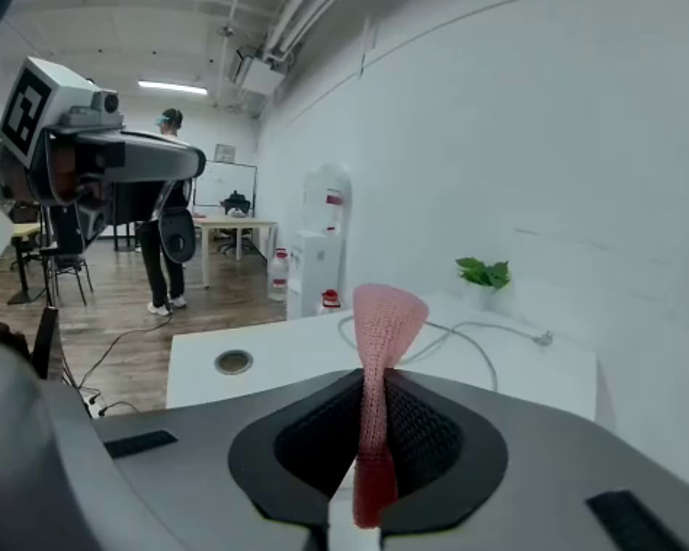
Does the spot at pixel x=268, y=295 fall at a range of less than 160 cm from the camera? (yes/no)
No.
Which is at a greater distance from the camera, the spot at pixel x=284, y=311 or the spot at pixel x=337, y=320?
The spot at pixel x=284, y=311.
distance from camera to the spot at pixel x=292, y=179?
Roughly 241.2 cm.
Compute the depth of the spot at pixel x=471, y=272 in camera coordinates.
Roughly 68.4 cm.
